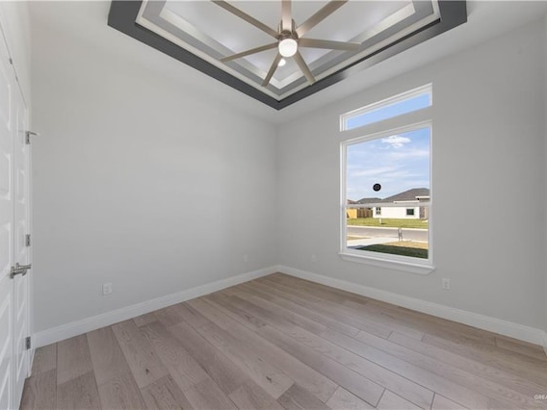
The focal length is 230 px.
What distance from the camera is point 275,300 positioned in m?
3.16

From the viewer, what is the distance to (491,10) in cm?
194

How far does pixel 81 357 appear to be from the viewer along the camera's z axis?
6.71 ft

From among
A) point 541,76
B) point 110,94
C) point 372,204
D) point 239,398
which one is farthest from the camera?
point 372,204

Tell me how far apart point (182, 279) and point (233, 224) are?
113cm

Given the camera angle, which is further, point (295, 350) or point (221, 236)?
point (221, 236)

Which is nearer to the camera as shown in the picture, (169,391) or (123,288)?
(169,391)

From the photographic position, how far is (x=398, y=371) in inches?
69.8

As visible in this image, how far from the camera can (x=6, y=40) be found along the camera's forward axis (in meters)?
1.28

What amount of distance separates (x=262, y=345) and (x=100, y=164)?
2549 millimetres

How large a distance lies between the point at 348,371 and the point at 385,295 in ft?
5.03

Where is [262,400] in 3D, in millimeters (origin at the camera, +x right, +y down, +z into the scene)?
(-70, 1320, 1541)

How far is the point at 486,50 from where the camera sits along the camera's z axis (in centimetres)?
229

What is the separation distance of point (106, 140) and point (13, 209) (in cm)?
146

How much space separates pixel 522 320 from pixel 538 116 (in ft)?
6.31

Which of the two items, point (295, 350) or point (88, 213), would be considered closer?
point (295, 350)

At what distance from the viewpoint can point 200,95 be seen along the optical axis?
11.2 ft

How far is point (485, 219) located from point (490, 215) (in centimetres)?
6

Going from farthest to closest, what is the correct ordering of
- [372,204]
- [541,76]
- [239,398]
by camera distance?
[372,204]
[541,76]
[239,398]

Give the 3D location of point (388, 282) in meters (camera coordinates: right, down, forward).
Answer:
(1.54, 1.04, 3.00)

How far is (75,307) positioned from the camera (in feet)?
7.87

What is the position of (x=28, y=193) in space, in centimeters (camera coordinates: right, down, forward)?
(-203, -9, 198)

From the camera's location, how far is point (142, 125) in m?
2.87
